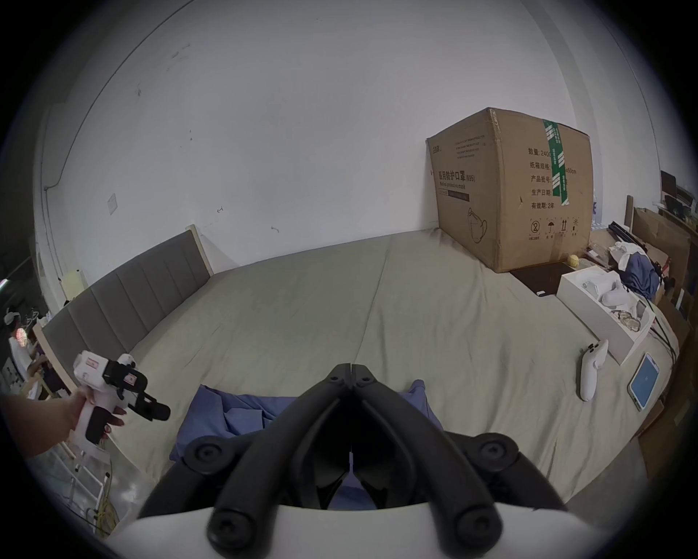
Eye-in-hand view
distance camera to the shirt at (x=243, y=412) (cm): 28.7
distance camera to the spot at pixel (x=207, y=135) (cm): 86.0
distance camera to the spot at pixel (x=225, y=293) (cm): 87.1
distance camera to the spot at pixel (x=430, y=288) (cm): 54.7
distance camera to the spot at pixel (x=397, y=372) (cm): 33.4
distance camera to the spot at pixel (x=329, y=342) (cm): 44.1
